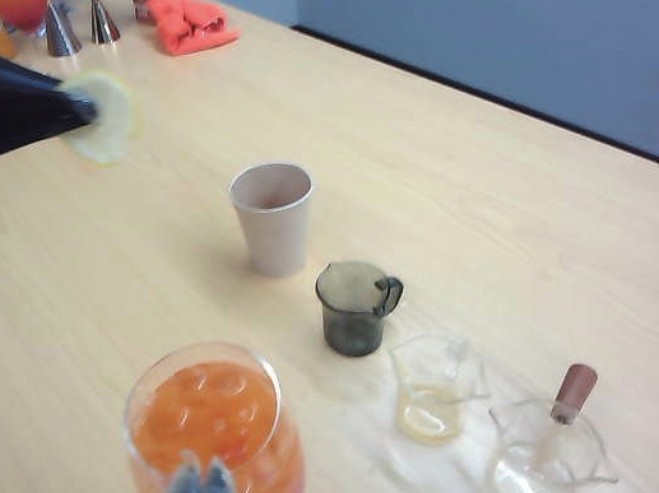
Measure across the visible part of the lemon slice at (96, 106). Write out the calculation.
Physical size ≈ 4.6 cm
Endpoints: (94, 70), (101, 164)
Size in the image = √((101 - 94)² + (164 - 70)²) = 94 px
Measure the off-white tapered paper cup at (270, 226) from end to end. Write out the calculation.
Physical size ≈ 10.7 cm
Endpoints: (270, 163), (270, 275)
Size in the image = 275 - 163 = 112 px
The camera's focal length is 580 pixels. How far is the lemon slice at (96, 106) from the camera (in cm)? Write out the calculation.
Distance = focal length × physical size / size in the image = 580 × 4.6 / 94 = 28.4 cm
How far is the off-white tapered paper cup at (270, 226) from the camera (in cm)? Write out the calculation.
Distance = focal length × physical size / size in the image = 580 × 10.7 / 112 = 55.4 cm
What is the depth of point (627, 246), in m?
0.55
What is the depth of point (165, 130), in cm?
79.7
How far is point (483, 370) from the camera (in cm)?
46.5
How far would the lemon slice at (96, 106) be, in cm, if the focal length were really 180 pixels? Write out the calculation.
Distance = focal length × physical size / size in the image = 180 × 4.6 / 94 = 8.8 cm
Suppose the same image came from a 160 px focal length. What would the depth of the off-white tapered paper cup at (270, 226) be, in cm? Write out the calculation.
Distance = focal length × physical size / size in the image = 160 × 10.7 / 112 = 15.3 cm
